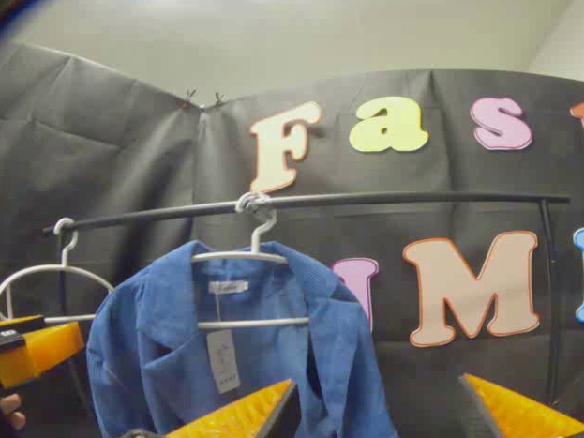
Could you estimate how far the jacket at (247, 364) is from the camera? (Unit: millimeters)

337 mm.

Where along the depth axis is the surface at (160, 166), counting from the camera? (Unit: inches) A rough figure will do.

35 in.

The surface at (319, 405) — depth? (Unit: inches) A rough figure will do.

14 in.

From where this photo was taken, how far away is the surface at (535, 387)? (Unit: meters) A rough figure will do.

0.46 m.

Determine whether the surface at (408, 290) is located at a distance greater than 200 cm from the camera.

No.

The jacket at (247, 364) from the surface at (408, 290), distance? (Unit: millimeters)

482 mm.

